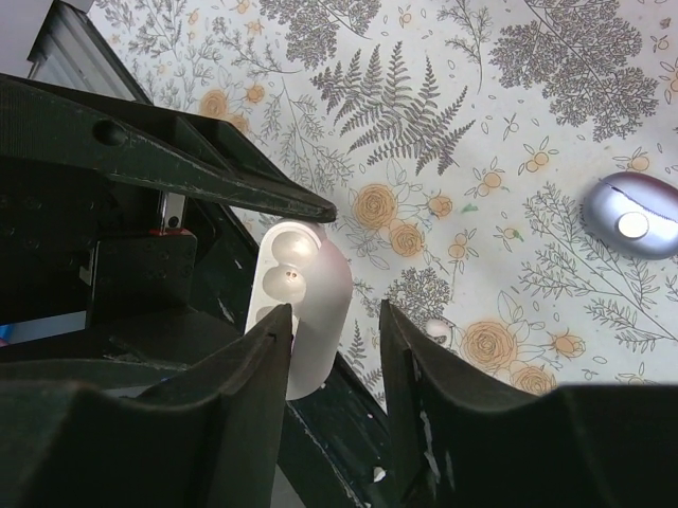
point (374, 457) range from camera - 37.1 cm.
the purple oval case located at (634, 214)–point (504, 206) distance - 8.4 cm.
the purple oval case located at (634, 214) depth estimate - 25.7 cm.
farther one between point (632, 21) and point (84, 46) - Point (84, 46).
